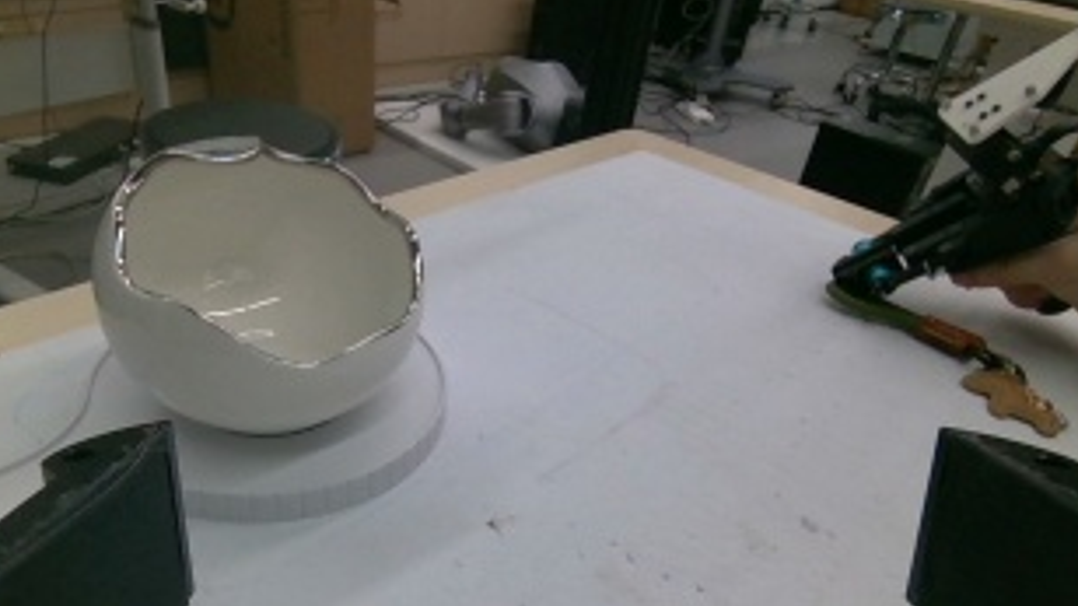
**In the robot's view, is the white egg-shaped bowl at (253,260) narrower than 20 centimetres?**
Yes.

**The camera is staying still. Which way should the white egg-shaped bowl at (253,260) move so it's centred from side to side in the photo?**
Right.

